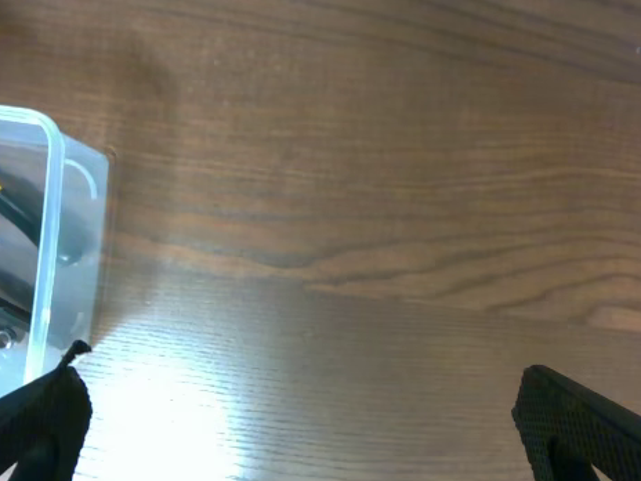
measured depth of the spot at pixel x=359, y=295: 0.355 meters
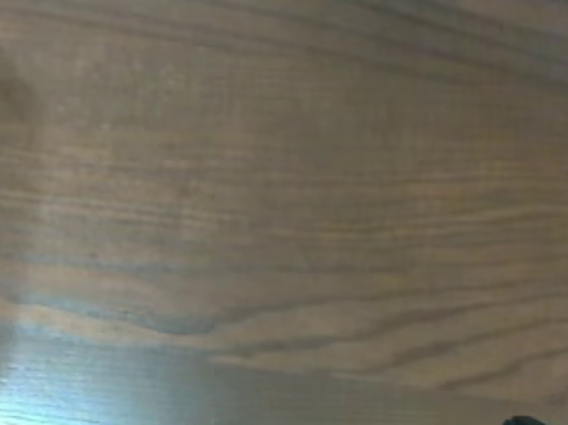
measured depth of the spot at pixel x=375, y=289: 0.365 meters
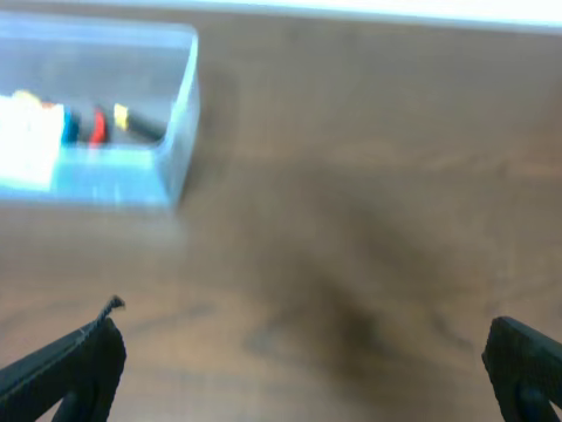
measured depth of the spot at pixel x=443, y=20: 0.639 meters
